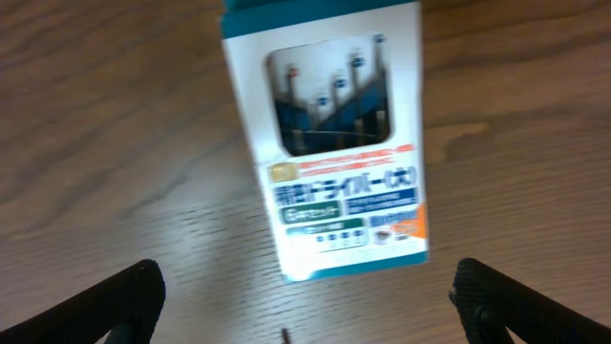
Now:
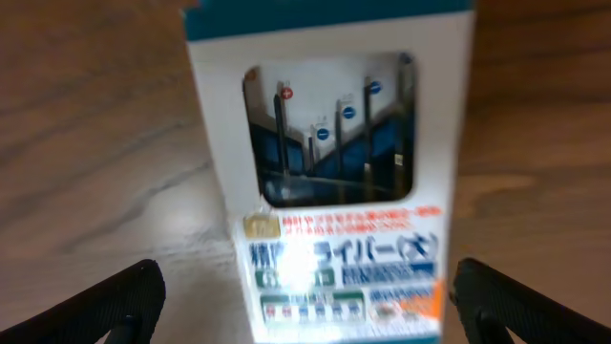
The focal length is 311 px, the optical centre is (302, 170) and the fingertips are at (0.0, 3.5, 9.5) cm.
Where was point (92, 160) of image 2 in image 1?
[148, 139]
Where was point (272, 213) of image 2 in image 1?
[291, 160]
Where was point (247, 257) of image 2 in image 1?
[274, 198]
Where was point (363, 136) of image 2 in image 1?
[353, 99]
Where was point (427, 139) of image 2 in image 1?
[397, 94]
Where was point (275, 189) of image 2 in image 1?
[292, 142]
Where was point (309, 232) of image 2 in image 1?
[319, 173]
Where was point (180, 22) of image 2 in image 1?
[217, 25]
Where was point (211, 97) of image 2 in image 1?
[242, 79]
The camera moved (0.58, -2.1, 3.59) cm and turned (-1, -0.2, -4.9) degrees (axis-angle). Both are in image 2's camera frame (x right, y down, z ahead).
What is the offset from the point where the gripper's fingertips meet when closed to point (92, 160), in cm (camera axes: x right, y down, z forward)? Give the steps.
Match in image 1: (148, 139)
Lens distortion: small
Without the rotation = (148, 139) rotated by (1, 0.2, 4.9) degrees = (152, 121)
Parallax in x = 152 - 92 = 60 px
Pixels from centre = 152 - 302 = -150 px
Depth = (focal length · move right - pixels from centre · move ahead) / parallax = (311 · 0.58 - (-150) · 3.59) / 60 = (180.38 - (-538.5)) / 60 = 718.88 / 60 = 12.0 cm
Right of the camera = (x - centre x) · depth / focal length = (92 - 302) · 12.0 / 311 = -8.1 cm
Down from the camera = (y - centre y) · depth / focal length = (160 - 170) · 12.0 / 311 = -0.4 cm
Offset = (right, down, depth) - fingertips = (-8.1, -0.4, 12.0) - (0.0, 3.5, 9.5) = (-8.1, -3.9, 2.5) cm
Between the fingers? no
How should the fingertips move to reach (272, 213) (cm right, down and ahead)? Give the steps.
Match in image 1: (291, 160)
Lens distortion: small
Without the rotation = (291, 160) rotated by (1, 0.2, 4.9) degrees = (293, 154)
Parallax in y = 154 - 213 = -59 px
Pixels from centre = 154 - 170 = -16 px
Depth = (focal length · move down - pixels from centre · move ahead) / parallax = (311 · (-2.1) - (-16) · 3.59) / (-59) = (-653.1 - (-57.44)) / (-59) = -595.66 / (-59) = 10.1 cm
Right of the camera = (x - centre x) · depth / focal length = (272 - 302) · 10.1 / 311 = -1.0 cm
Down from the camera = (y - centre y) · depth / focal length = (213 - 170) · 10.1 / 311 = 1.4 cm
Offset = (right, down, depth) - fingertips = (-1.0, 1.4, 10.1) - (0.0, 3.5, 9.5) = (-1.0, -2.1, 0.6) cm
Between the fingers? maybe
